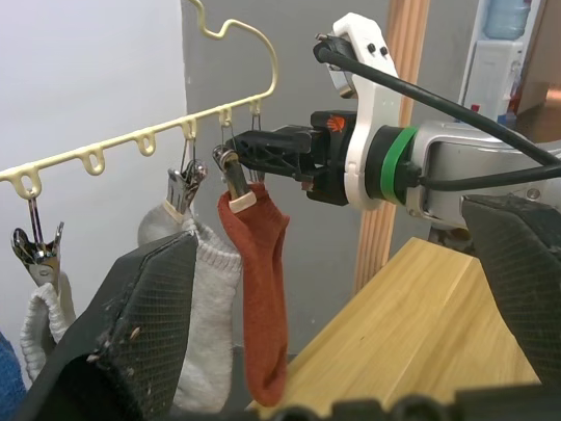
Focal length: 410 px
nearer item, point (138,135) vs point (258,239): Point (138,135)
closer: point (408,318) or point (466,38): Point (408,318)
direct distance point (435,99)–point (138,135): 16 cm
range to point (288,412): 6 cm
